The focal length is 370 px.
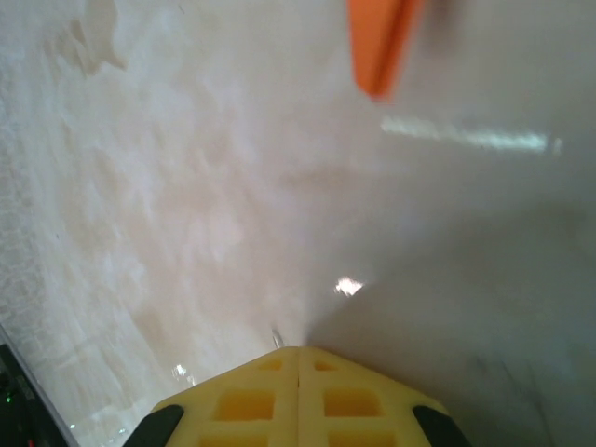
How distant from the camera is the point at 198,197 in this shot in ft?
0.369

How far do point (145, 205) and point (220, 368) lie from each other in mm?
64

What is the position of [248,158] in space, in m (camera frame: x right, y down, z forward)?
(-0.013, -0.018, 0.095)

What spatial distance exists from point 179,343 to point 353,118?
109mm

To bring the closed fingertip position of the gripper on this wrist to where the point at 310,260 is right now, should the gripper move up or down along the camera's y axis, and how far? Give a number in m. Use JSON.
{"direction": "up", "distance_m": 0.027}

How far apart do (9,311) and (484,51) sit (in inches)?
17.42

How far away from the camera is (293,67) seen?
0.263 ft

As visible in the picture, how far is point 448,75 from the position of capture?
6.0 cm

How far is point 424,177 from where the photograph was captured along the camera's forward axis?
0.066 m

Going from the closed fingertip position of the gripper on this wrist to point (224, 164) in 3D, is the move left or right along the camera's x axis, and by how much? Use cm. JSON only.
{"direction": "left", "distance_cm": 2.1}

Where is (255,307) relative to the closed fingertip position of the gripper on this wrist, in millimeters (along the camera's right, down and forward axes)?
(-13, -12, 11)

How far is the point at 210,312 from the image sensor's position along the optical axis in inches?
4.74

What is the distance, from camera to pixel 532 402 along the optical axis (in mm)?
61

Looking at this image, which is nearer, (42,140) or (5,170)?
(42,140)

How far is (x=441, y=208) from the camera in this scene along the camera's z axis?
0.214 ft

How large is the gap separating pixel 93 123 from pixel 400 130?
136 millimetres

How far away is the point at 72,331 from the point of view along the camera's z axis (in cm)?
22.9

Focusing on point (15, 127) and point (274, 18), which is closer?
point (274, 18)

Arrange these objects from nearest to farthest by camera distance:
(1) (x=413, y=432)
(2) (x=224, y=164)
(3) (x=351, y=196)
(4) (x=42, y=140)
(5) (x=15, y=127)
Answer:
1. (1) (x=413, y=432)
2. (3) (x=351, y=196)
3. (2) (x=224, y=164)
4. (4) (x=42, y=140)
5. (5) (x=15, y=127)

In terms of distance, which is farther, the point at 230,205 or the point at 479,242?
the point at 230,205

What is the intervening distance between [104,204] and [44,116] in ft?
0.238

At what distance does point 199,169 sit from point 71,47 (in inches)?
3.77

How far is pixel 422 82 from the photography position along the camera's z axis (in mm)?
63

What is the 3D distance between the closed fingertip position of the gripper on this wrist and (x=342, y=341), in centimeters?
1.5

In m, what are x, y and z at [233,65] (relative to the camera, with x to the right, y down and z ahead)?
(-0.016, -0.041, 0.092)

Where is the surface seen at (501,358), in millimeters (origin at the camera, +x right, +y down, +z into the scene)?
(36, 23, 63)

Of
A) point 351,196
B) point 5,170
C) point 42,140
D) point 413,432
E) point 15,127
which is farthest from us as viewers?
point 5,170
